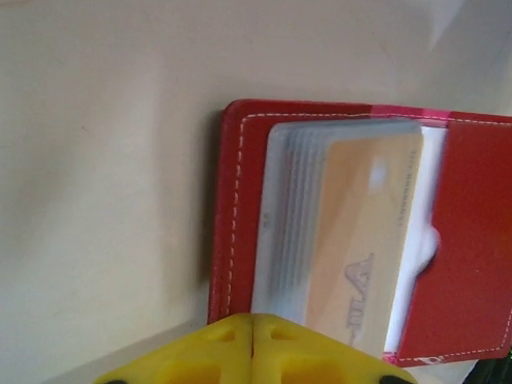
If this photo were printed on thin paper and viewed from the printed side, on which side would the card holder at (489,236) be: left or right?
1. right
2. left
1.
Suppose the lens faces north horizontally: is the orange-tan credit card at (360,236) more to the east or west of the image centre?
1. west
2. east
2.
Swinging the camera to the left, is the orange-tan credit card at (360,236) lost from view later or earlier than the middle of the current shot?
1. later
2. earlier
2.
